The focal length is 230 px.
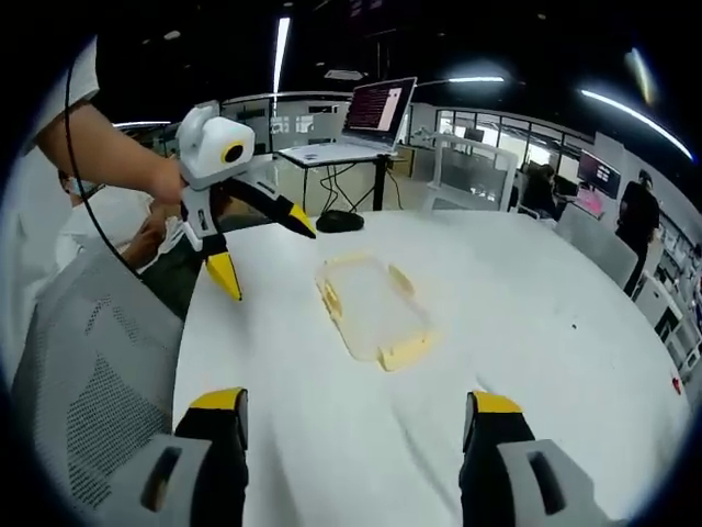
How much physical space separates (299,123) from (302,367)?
575.6 cm

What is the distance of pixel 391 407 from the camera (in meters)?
0.192

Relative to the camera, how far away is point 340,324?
0.886 feet

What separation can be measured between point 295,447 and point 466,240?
1.700ft

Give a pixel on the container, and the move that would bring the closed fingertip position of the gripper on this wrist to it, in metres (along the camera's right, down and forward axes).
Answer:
(376, 310), offset (0.020, -0.017, 0.170)

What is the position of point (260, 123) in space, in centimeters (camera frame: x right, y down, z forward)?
(-221.5, -377.4, 427.1)

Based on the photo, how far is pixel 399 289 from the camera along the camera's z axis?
0.334 metres

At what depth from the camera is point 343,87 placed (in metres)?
4.067

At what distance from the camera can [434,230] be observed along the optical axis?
1.713 feet

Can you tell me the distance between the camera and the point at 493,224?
24.25 inches

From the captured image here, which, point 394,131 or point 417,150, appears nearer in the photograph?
point 394,131

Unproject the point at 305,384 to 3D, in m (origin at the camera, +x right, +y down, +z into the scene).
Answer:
(-0.046, 0.102, 0.207)

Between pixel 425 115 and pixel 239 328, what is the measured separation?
246.21 inches

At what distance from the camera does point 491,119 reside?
360.5 cm

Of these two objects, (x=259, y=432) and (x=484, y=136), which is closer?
(x=259, y=432)

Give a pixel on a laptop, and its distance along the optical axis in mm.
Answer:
[378,110], 560 mm

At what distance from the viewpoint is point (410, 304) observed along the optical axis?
1.010 feet

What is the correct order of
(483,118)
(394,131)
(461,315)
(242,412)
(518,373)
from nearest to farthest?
1. (242,412)
2. (518,373)
3. (461,315)
4. (394,131)
5. (483,118)

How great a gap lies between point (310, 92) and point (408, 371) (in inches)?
236.98
